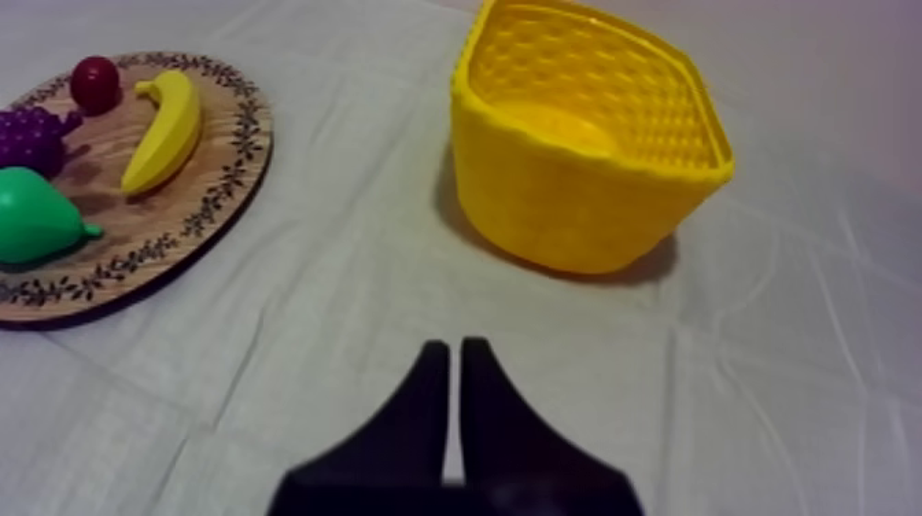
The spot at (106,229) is 0 mm above the tabletop.
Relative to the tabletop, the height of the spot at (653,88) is 66 mm.
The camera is 259 mm above the tabletop.
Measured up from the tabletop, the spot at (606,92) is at 41 mm.
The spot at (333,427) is 0 mm above the tabletop.
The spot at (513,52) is 58 mm above the tabletop.
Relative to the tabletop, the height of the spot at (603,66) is 61 mm.
